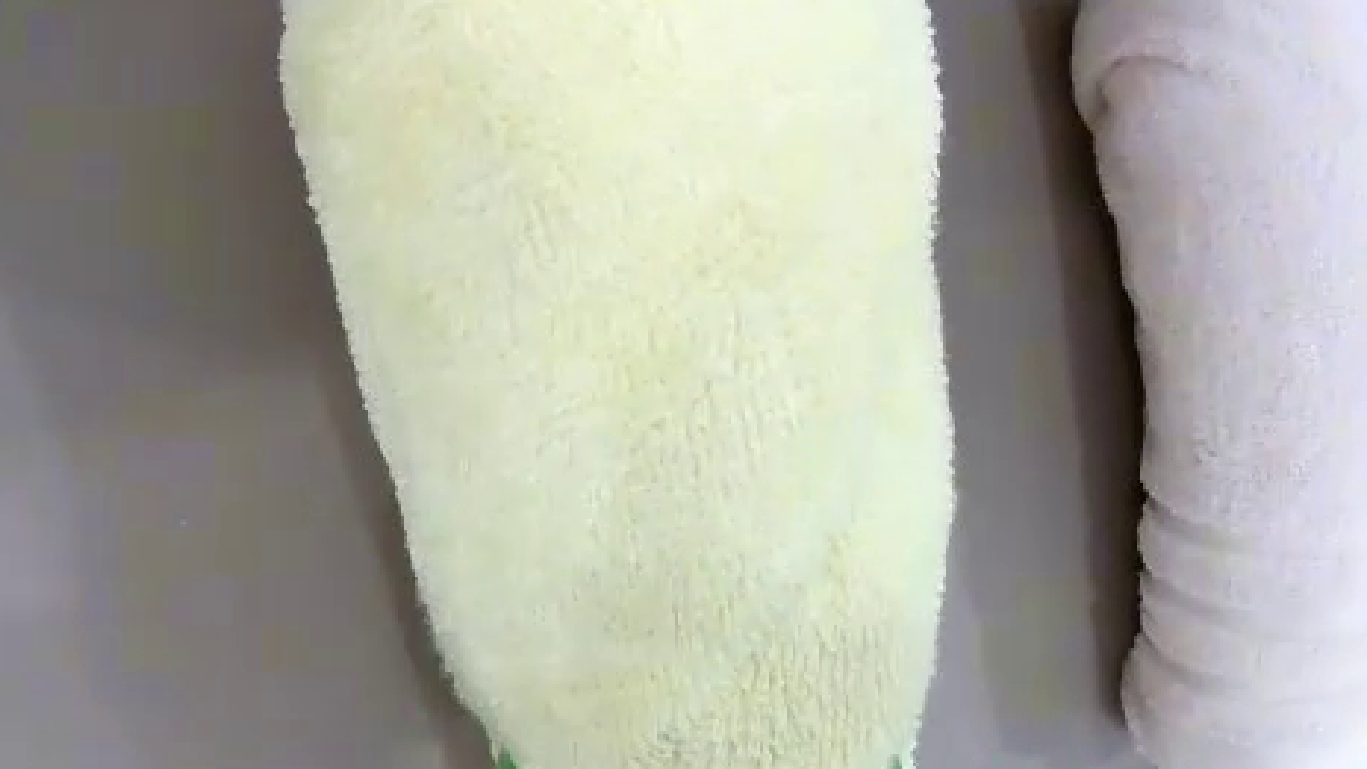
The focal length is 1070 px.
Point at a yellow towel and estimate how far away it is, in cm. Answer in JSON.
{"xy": [631, 363], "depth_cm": 10.2}
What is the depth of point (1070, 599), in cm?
25.8
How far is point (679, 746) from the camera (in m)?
0.114
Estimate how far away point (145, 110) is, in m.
0.132
